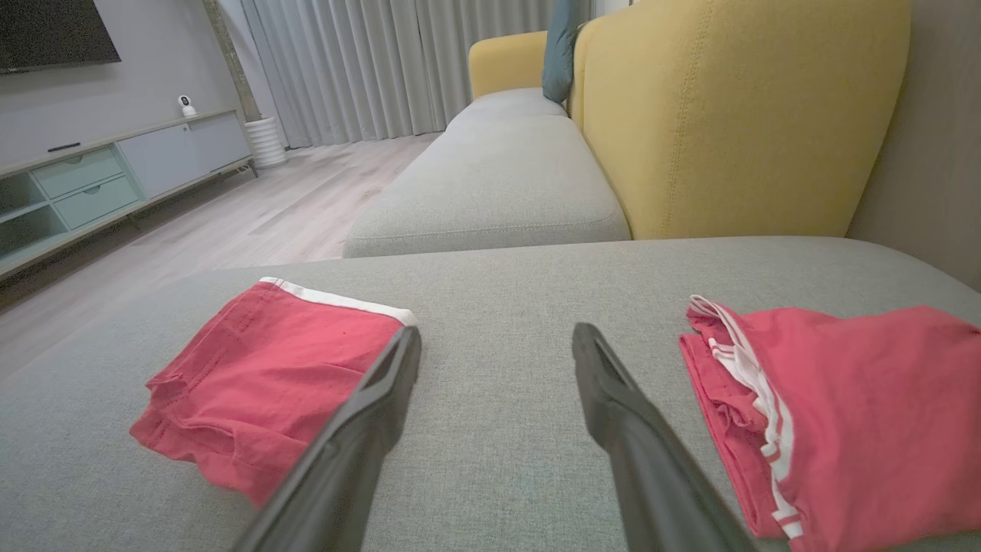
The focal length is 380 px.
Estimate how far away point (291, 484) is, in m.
0.061
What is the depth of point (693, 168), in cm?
53.8
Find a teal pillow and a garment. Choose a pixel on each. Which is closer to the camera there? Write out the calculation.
Teal pillow: at (563, 27), depth ~ 157.6 cm
Garment: at (267, 370), depth ~ 25.2 cm
Comparison: 25.2 < 157.6
Closer to the camera: garment
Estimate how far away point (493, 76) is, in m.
2.586
